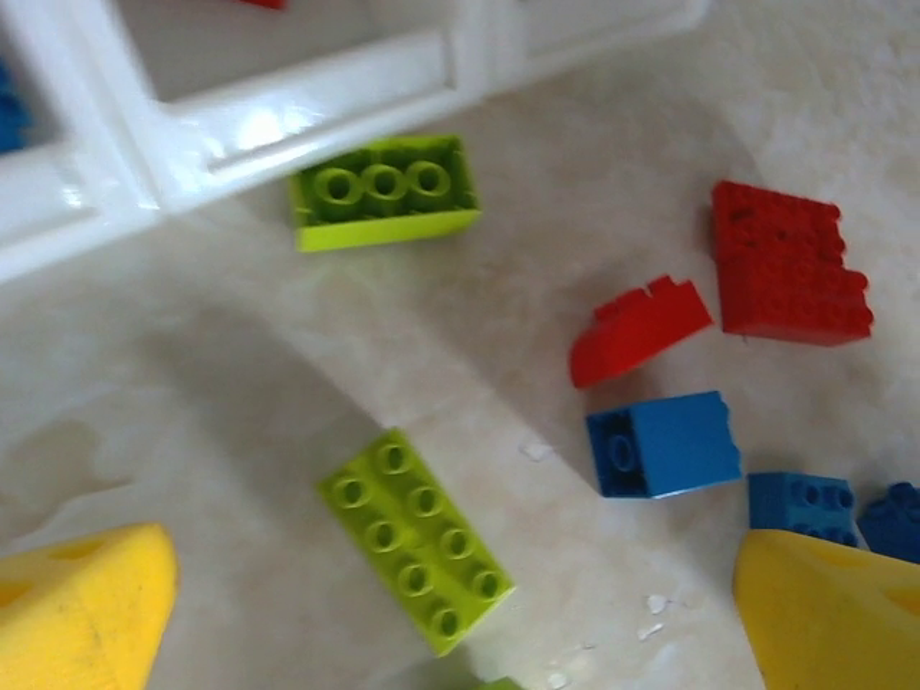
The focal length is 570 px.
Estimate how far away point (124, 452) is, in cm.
17.3
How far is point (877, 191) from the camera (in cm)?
29.9
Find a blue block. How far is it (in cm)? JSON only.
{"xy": [889, 521], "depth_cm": 23.3}
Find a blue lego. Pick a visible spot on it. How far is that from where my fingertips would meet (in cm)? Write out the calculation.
Where the fingertips would meet: pixel (455, 556), depth ≈ 9.4 cm
Blue lego: pixel (666, 446), depth ≈ 19.0 cm
Ahead = object depth - fingertip depth = 19.0 - 9.4 = 9.6 cm
Right of the fingertips ≈ 7.2 cm
Down from the fingertips ≈ -0.2 cm
Distance = sqrt(ahead^2 + right^2 + down^2) = sqrt(9.6^2 + 7.2^2 + (-0.2)^2) = 12.0 cm
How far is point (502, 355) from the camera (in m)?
0.216
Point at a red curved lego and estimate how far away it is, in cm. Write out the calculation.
Pixel: (643, 322)
Edge pixels: (570, 363), (696, 292)
Size in the image = sqrt((696 - 570)^2 + (363 - 292)^2) = 145 px
Actual size ≈ 5.3 cm
Depth = focal length * actual size / size in the image = 570 * 5.3 / 145 = 20.8 cm
